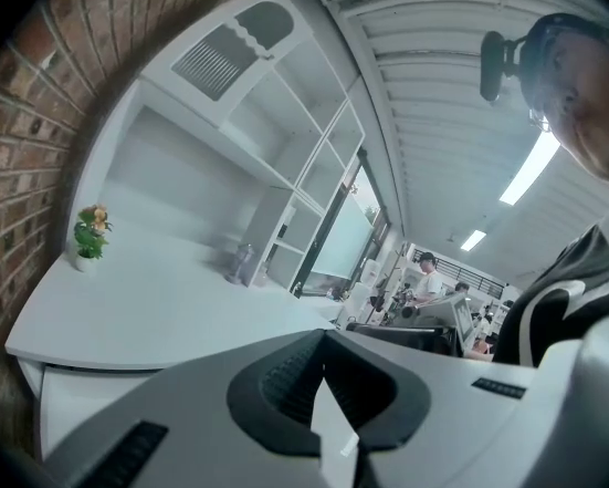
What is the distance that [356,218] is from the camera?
2616 millimetres

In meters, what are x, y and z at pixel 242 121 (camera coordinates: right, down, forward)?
(-0.305, -0.588, 0.686)

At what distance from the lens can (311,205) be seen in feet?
2.834

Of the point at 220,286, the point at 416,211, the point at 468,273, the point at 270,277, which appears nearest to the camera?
the point at 220,286

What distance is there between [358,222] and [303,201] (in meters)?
2.133

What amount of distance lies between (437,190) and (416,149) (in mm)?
938

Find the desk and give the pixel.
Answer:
(151, 300)

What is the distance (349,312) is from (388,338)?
2.781m

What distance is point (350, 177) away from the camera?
206.5 cm

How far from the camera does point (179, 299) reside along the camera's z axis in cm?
41.7

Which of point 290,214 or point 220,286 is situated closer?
point 220,286

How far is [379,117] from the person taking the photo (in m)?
1.524

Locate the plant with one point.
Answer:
(90, 232)

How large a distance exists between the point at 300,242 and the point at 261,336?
0.630 metres

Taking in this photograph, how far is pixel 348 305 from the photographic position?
2.675 m

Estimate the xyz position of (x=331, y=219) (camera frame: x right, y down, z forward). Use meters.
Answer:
(0.335, -0.312, 2.090)

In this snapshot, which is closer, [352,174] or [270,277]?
[270,277]

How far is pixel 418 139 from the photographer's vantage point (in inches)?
66.32

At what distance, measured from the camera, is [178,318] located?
34.8 centimetres
